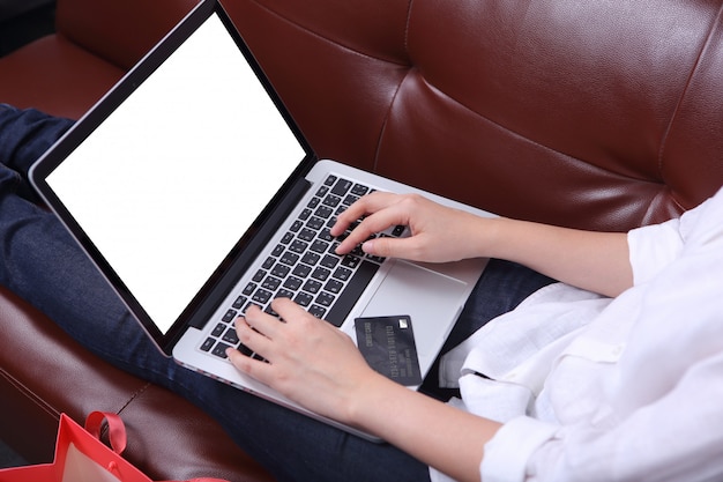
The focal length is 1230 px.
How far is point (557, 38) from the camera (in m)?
1.296
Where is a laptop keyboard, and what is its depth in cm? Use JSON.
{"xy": [306, 267], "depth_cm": 131.3}
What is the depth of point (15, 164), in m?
1.508
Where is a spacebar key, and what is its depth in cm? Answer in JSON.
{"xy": [351, 293], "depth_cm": 129.1}
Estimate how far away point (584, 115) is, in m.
1.304
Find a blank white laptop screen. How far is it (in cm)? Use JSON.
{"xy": [179, 172], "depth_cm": 126.7}
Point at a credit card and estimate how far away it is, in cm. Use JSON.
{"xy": [389, 347], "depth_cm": 124.5}
